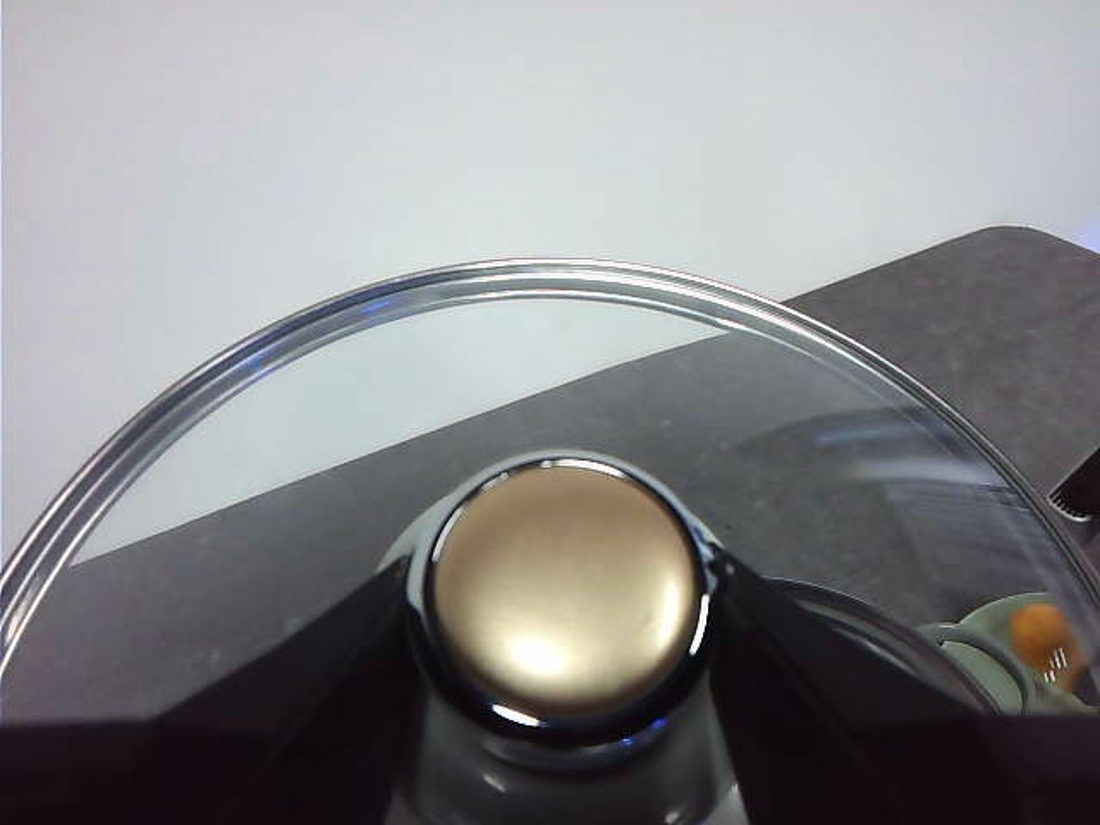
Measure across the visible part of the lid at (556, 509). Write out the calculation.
Actual span ≈ 20.9 cm
Endpoints: (56, 501), (1047, 518)
Span in the image = sqrt((1047 - 56)^2 + (518 - 501)^2) = 991 px
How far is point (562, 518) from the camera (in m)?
0.111
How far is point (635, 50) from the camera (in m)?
0.735
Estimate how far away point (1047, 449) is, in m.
0.685
